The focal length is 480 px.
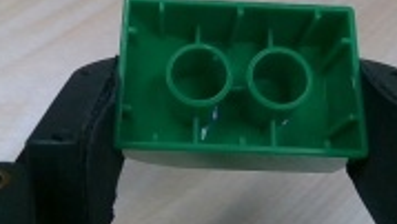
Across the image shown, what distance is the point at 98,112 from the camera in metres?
0.084

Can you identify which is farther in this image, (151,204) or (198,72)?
(151,204)

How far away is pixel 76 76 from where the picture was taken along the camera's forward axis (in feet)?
0.314

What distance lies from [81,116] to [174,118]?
2.2 centimetres

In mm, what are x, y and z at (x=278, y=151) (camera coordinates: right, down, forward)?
(15, 7, 89)

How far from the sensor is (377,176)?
0.089m

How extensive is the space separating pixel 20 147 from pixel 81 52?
3.8 cm

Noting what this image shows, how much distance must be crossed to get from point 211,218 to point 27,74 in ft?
0.258

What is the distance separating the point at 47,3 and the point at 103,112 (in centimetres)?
10.6

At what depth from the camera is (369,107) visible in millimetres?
92

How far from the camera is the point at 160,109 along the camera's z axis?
0.318 ft

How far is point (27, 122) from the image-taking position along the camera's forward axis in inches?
6.25

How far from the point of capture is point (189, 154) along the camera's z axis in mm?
92

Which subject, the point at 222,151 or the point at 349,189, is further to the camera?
the point at 349,189

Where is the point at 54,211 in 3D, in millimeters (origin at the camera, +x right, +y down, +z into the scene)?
(-22, 15, 76)

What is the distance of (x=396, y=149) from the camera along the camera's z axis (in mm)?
83

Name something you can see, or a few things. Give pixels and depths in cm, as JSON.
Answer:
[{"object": "green brick", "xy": [240, 82], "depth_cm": 9.9}]
